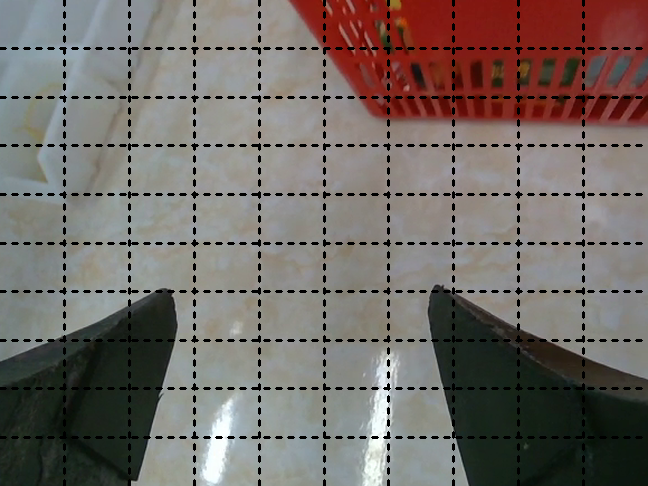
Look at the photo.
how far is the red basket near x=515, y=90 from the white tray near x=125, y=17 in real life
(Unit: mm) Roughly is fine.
That's roughly 492 mm.
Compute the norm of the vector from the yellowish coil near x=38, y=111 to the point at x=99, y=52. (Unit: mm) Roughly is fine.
I'd say 126 mm.
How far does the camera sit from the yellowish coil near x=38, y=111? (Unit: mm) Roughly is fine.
Roughly 565 mm from the viewpoint.
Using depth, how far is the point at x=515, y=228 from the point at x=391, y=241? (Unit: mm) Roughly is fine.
Roughly 107 mm.
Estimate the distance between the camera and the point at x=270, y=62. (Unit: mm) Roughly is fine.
It's roughly 518 mm from the lens.
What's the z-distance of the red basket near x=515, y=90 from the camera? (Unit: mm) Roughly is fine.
The red basket near x=515, y=90 sits about 343 mm away.
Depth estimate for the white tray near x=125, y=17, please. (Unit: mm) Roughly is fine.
It's about 554 mm away.
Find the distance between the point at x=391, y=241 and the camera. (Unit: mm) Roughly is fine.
It's roughly 410 mm from the lens.
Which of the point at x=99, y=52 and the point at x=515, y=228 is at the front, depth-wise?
The point at x=515, y=228 is the nearer one.
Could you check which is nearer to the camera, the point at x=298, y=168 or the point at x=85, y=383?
the point at x=85, y=383
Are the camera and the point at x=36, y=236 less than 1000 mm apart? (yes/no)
Yes.
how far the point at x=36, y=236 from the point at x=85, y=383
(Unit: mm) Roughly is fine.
Just about 578 mm.
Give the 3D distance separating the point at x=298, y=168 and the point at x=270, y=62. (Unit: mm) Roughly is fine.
Best guess: 152 mm.
